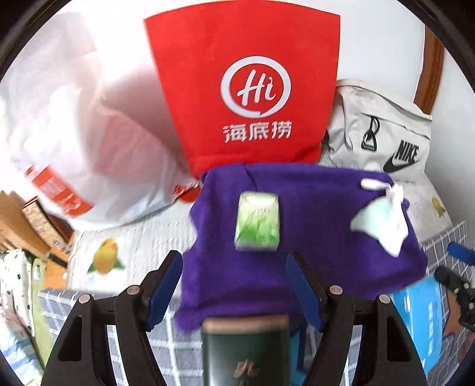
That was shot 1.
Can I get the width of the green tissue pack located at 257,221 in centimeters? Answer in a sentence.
The width of the green tissue pack located at 257,221 is 5.5 cm.
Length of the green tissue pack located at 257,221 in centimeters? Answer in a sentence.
The estimated length of the green tissue pack located at 257,221 is 7.9 cm.
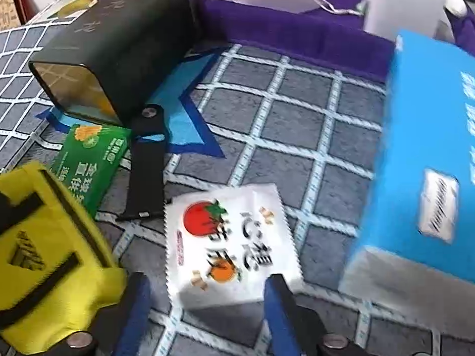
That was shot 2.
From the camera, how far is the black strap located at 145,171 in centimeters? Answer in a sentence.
From where the picture was taken, the black strap located at 145,171 is about 18.6 cm away.
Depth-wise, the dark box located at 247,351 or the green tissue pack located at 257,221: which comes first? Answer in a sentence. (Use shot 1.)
Of the dark box located at 247,351 and the green tissue pack located at 257,221, the shallower in depth is the dark box.
